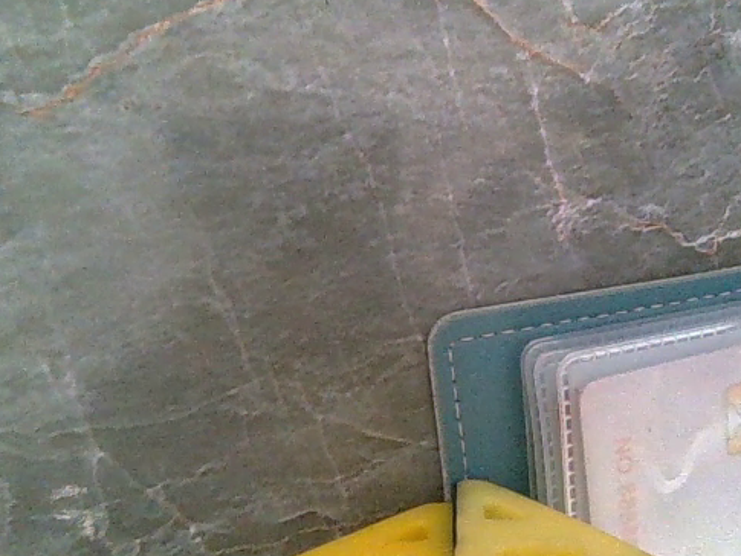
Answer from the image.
Would a gripper nudging the open flat teal card holder at <485, 385> straight to the image's closest side edge push it left or right? Answer in JSON.
Answer: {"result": "right"}
From the camera's perspective, if the gripper moves sideways to knock the grey-white chip credit card at <731, 506> aside, is the gripper side closest to the grey-white chip credit card at <731, 506> its left or right? Answer in JSON.
Answer: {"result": "right"}
